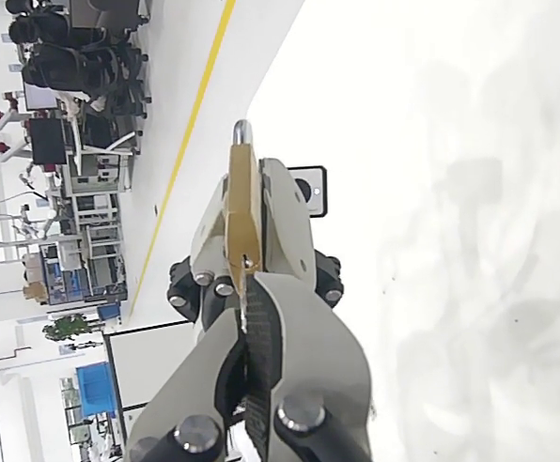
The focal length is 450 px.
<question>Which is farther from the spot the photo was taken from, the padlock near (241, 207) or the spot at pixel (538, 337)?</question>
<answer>spot at pixel (538, 337)</answer>
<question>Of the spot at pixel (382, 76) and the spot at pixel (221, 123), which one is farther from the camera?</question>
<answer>spot at pixel (221, 123)</answer>
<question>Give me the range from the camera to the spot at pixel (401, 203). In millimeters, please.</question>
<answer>465</answer>
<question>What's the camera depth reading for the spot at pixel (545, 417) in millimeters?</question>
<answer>341</answer>
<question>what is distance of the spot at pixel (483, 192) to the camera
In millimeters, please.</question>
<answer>381</answer>
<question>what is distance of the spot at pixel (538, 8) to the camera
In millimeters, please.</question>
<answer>330</answer>
